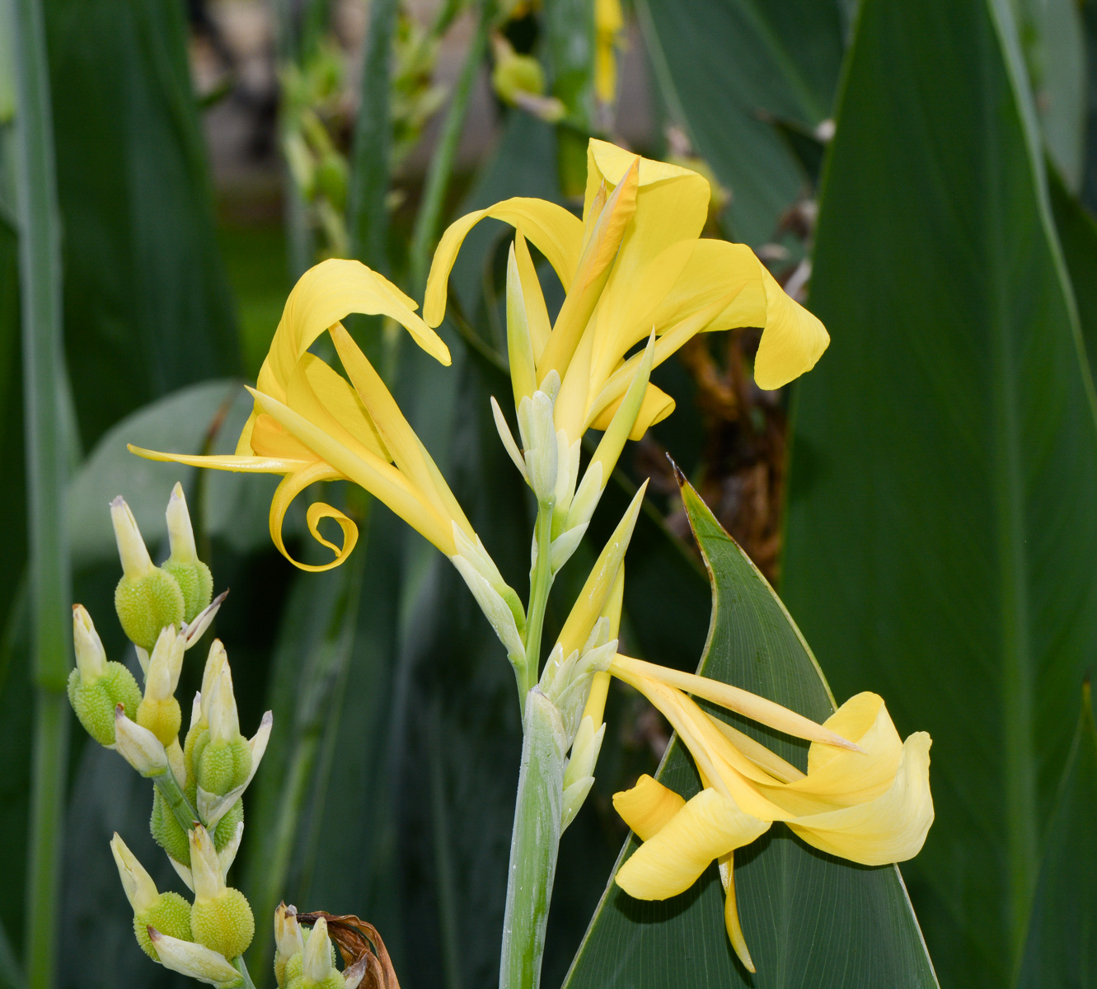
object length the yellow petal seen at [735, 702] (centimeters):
5.7
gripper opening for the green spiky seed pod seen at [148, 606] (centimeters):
1.6
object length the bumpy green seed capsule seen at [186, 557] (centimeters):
2.9
